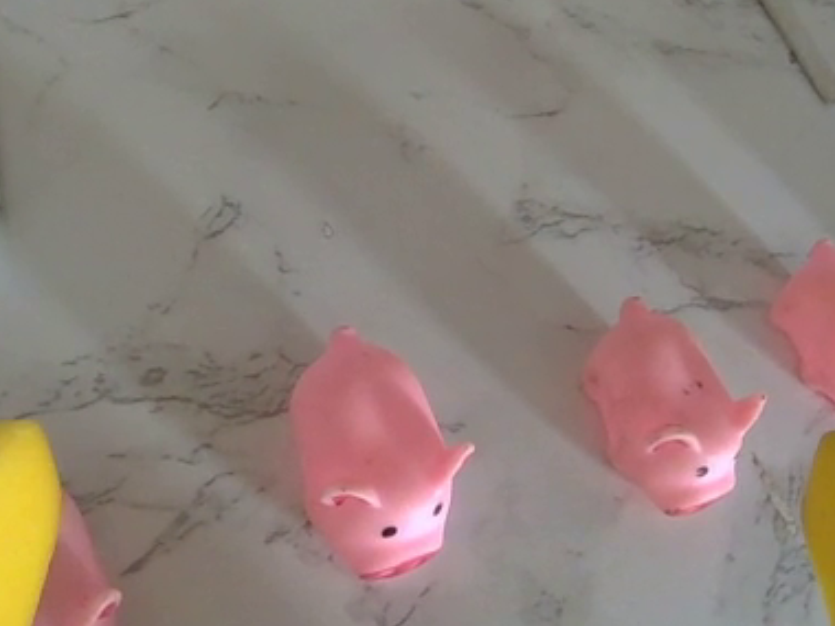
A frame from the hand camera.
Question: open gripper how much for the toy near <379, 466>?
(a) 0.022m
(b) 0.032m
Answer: b

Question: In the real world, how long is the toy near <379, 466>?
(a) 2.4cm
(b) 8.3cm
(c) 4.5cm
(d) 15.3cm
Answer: c

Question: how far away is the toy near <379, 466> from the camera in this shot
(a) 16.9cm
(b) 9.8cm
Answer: a

